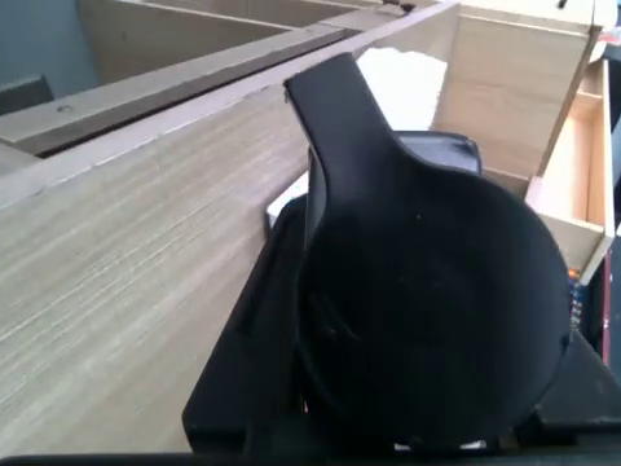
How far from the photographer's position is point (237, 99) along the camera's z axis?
0.338 metres

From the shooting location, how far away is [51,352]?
0.887ft

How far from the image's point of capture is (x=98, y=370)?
310mm

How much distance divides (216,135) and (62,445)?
0.244 m

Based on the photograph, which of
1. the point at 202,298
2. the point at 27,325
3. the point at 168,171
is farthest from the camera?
the point at 202,298

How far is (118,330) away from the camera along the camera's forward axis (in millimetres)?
314

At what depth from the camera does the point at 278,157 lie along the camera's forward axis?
0.420 metres

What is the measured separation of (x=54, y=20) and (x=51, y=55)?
69 mm

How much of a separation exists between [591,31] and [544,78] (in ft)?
0.358

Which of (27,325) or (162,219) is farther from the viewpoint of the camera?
(162,219)

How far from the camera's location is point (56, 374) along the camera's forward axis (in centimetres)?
27.9

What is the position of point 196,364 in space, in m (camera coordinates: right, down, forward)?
(-0.110, 0.128, 0.419)

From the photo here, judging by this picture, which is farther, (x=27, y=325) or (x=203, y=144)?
(x=203, y=144)

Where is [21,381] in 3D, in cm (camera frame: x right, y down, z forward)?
(-16.9, 8.7, 26.0)

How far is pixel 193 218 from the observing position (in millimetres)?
340

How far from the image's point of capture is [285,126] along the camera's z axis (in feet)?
1.344

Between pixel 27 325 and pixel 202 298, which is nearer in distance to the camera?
pixel 27 325

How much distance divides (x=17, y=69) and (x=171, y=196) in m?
0.783

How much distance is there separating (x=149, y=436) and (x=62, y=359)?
155mm

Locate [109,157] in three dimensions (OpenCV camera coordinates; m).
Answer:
(-0.118, -0.045, 0.257)

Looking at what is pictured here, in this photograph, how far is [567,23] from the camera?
77.0 cm

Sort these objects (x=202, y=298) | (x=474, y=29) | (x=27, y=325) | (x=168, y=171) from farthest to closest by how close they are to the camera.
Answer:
(x=474, y=29) → (x=202, y=298) → (x=168, y=171) → (x=27, y=325)

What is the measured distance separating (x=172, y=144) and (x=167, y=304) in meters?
0.132
